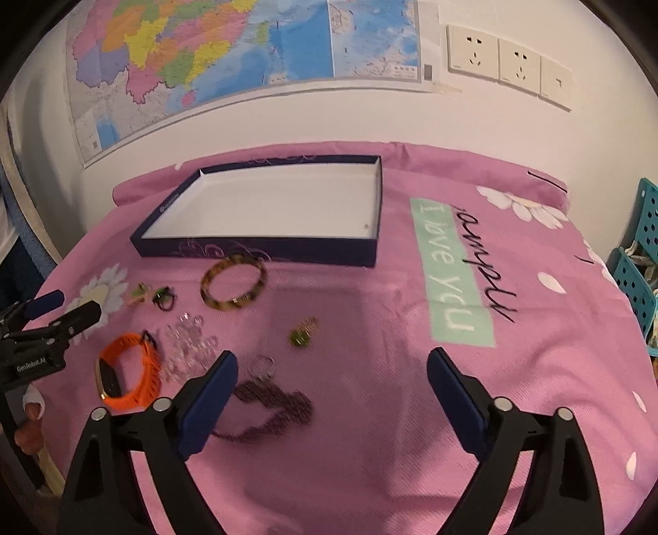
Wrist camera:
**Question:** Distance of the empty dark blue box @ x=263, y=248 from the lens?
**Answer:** About 8.5 inches.

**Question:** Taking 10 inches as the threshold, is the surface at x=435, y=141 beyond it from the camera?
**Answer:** Yes.

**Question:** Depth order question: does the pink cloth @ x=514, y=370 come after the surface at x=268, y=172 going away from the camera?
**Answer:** No.

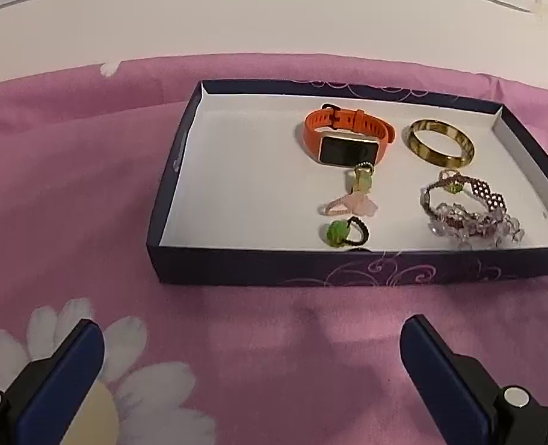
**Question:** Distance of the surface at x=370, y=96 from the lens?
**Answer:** About 12.1 inches.

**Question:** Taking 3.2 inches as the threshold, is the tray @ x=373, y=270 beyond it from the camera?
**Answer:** Yes.

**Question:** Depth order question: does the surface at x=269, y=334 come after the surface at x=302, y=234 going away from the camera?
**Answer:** No.

